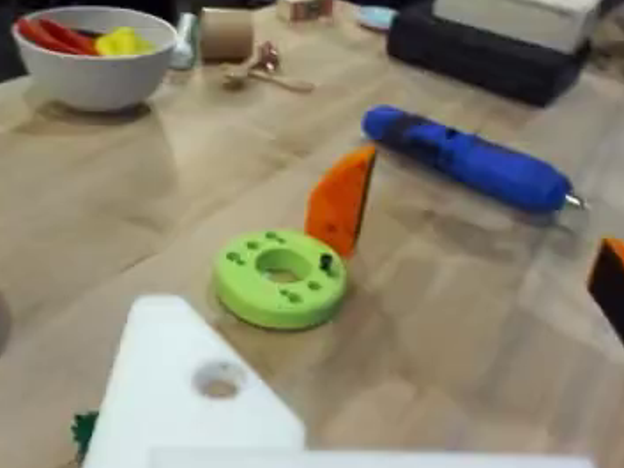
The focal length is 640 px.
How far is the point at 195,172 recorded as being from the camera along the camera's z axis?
55.8cm

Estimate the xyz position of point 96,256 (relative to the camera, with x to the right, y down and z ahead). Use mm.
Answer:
(-150, 16, 446)

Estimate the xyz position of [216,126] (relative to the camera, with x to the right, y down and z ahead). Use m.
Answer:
(-0.095, -0.107, 0.634)

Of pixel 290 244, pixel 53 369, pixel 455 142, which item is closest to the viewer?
pixel 53 369

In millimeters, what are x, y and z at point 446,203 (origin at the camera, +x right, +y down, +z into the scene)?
(118, -26, 567)

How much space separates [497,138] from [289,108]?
22.6 cm

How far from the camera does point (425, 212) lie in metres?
0.55

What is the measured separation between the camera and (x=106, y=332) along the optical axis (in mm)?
389

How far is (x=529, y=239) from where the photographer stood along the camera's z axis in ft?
1.77

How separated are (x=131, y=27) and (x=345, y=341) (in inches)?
17.12

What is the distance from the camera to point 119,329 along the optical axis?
0.39 metres

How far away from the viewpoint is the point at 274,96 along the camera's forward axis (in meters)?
0.71

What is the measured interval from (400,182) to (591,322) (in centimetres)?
20.6

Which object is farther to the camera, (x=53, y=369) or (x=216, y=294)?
(x=216, y=294)

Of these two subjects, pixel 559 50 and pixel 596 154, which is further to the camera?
pixel 559 50

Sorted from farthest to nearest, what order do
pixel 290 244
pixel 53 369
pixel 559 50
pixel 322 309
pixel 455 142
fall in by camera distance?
pixel 559 50 > pixel 455 142 > pixel 290 244 > pixel 322 309 > pixel 53 369

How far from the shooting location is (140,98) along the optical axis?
24.30 inches

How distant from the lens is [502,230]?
54.4 centimetres

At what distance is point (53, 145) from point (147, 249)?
176 mm

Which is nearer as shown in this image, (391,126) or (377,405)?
(377,405)

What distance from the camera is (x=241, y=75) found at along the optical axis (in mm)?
706

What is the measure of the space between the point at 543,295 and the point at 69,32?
1.644ft

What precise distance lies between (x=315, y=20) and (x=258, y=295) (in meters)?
0.67
